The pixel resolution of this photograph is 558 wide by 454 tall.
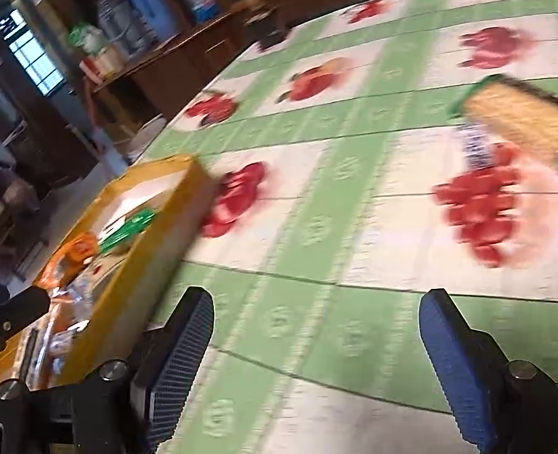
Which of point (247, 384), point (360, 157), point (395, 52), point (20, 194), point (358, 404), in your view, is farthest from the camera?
point (20, 194)

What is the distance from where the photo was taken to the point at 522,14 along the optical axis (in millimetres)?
303

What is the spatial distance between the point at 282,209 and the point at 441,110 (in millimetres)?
146

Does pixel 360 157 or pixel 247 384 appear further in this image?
pixel 360 157

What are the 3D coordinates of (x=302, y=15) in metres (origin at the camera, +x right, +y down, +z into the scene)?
(0.073, -0.765, 1.248)

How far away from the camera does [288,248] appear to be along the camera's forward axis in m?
0.259

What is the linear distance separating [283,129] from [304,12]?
1.093m

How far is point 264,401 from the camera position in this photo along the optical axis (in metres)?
0.191

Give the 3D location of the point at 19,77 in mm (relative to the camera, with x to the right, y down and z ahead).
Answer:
(-2595, -1376, 2934)

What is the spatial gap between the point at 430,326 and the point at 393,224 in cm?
12.6

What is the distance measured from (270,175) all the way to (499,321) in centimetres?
22.7

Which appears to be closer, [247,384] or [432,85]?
[247,384]

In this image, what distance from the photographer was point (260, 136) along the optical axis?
39.0 cm

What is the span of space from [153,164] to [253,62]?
0.312 m

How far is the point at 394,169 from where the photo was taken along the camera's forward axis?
256mm

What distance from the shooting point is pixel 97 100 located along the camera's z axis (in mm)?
2100

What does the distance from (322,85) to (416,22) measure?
0.153 m

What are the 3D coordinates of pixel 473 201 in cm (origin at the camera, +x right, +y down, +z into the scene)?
(11.2, -1.4, 20.2)

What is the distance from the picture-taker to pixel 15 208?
2.742m

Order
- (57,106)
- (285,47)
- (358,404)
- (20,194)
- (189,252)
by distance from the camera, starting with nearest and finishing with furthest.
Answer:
(358,404) < (189,252) < (285,47) < (20,194) < (57,106)

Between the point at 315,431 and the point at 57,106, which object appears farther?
the point at 57,106

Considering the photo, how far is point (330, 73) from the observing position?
415 millimetres

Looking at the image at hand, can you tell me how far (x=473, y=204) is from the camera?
0.657 feet
